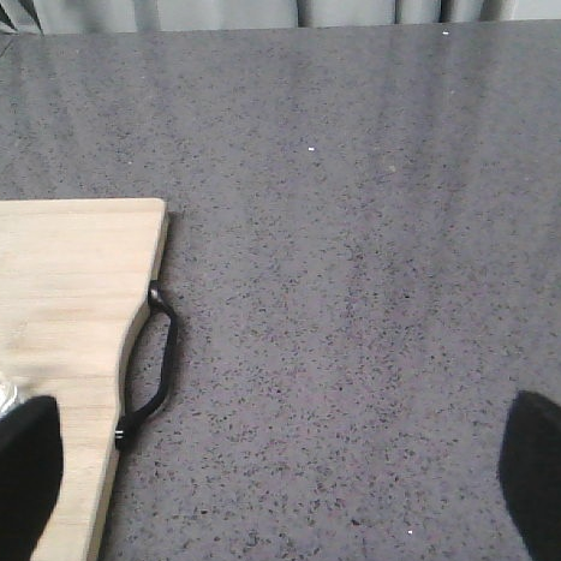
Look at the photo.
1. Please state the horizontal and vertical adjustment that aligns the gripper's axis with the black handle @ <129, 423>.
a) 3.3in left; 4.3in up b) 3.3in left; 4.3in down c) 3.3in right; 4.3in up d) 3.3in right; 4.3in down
b) 3.3in left; 4.3in down
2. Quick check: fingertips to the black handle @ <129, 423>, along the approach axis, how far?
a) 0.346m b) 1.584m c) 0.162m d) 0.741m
c) 0.162m
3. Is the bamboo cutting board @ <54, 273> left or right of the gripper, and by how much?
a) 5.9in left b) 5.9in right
a) 5.9in left
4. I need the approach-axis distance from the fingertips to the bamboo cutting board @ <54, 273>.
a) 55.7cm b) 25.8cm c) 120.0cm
b) 25.8cm
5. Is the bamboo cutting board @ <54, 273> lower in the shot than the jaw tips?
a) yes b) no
b) no
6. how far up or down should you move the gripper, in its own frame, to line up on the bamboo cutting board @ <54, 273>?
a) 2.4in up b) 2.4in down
b) 2.4in down
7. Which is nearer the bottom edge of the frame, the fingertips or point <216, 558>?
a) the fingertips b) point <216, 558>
b) point <216, 558>
